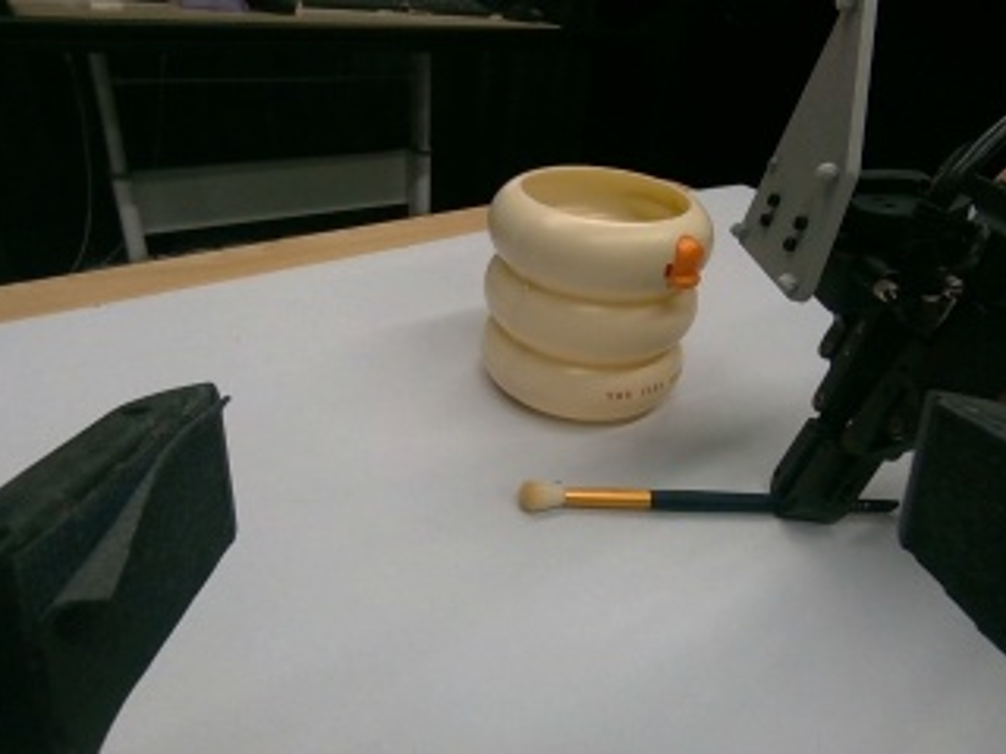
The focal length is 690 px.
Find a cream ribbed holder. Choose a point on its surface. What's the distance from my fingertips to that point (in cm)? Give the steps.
Where the fingertips would meet: pixel (555, 423), depth: about 11.4 cm
Cream ribbed holder: pixel (602, 230), depth: about 27.7 cm
Forward = object depth - fingertip depth = 27.7 - 11.4 = 16.3 cm
Right of the fingertips: about 3.3 cm
Down from the fingertips: about -6.7 cm
Total distance = sqrt(forward^2 + right^2 + down^2) = sqrt(16.3^2 + 3.3^2 + (-6.7)^2) = 17.9 cm
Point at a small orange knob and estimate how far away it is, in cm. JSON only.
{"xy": [690, 256], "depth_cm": 28.1}
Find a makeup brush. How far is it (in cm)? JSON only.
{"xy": [545, 494], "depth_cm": 27.4}
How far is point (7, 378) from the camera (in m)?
0.33
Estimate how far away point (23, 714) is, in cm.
5.6
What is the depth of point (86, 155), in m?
1.45
